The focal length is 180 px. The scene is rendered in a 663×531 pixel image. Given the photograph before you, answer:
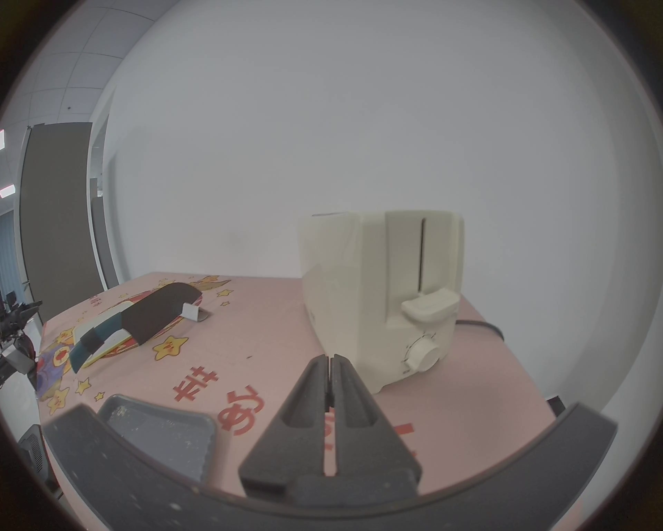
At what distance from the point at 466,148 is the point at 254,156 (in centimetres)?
50.2

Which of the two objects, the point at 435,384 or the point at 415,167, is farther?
the point at 415,167

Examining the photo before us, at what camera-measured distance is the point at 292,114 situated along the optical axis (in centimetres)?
34.9

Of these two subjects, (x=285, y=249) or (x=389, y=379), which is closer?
(x=389, y=379)

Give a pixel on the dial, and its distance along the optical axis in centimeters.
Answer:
(421, 355), 13.0 centimeters

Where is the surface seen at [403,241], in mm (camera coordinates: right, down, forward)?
(49, -16, 119)

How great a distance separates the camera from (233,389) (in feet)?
0.492

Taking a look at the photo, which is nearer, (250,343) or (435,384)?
(435,384)

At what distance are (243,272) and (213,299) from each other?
0.511 ft

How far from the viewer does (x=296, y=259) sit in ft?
1.465

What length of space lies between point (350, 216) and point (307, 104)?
420 mm

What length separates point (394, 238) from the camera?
0.378 feet

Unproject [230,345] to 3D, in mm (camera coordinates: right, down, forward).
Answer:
(-141, 112, 218)

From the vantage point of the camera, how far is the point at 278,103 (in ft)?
1.136

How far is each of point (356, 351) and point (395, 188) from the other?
34.1 cm

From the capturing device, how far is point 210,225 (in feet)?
1.603

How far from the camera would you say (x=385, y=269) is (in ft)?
0.380

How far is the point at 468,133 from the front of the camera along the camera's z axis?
276 millimetres

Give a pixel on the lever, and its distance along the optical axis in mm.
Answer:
(430, 304), 121 mm
